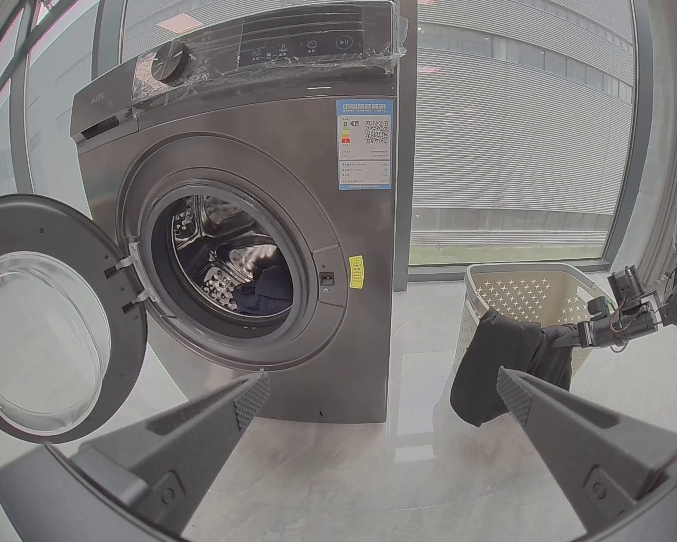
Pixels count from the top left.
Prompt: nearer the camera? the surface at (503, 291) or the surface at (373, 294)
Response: the surface at (373, 294)

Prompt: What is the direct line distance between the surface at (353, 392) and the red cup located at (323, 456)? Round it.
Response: red cup not found

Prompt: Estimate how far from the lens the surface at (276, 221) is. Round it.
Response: 34 cm

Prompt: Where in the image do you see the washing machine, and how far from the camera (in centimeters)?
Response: (246, 135), 28 cm

